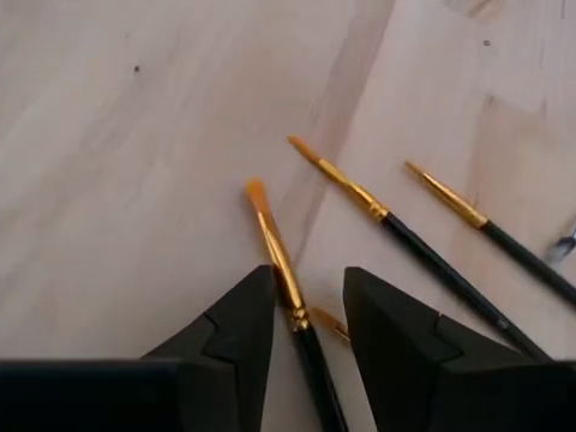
(1) how far left-right is the dark brush handle at (537, 268) relative to the hand
(Unit: meters) Reply in plain English.
Solution: 0.07 m to the right to line up with the dark brush handle at (537, 268).
(2) Determine the axial distance between the fingertips and the dark brush handle at (537, 268). (Unit: meters) Reply in plain English.
Solution: Looks like 0.01 m.
